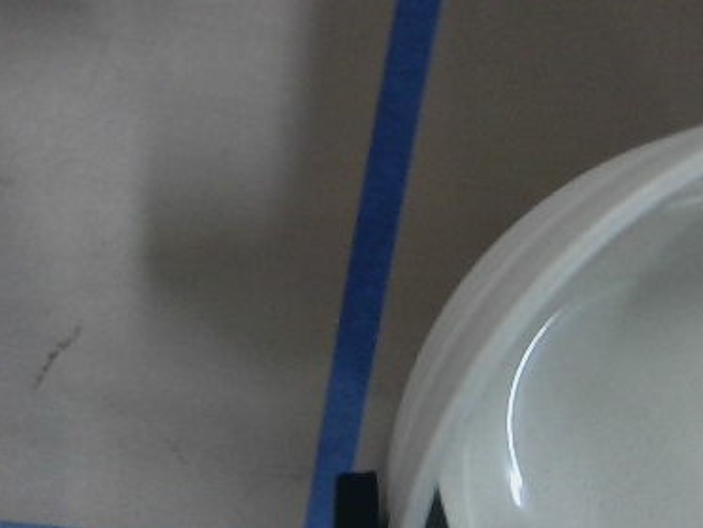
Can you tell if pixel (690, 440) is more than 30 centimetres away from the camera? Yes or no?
no
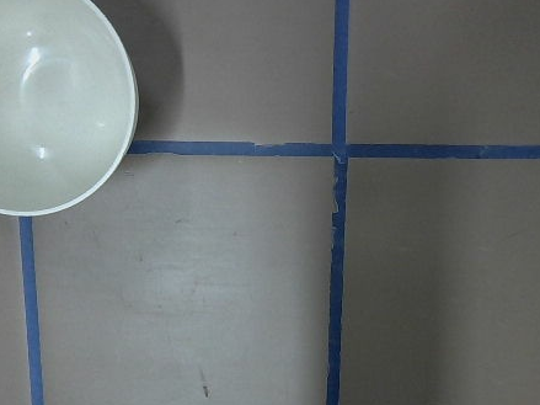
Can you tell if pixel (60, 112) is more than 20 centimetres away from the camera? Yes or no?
yes
